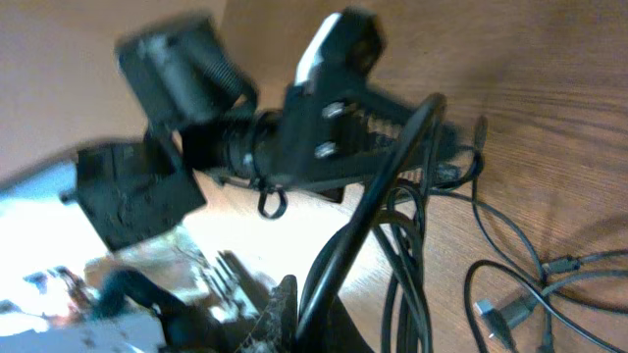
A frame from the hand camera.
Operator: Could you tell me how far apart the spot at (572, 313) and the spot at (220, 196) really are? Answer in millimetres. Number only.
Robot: 585
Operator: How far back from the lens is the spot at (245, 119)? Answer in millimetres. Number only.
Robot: 216
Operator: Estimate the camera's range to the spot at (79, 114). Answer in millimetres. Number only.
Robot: 731
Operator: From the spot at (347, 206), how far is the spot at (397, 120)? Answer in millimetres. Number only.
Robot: 236
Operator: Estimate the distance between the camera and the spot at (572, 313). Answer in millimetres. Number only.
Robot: 216
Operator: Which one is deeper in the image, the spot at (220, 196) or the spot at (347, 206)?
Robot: spot at (220, 196)
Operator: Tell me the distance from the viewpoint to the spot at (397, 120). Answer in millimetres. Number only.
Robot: 161
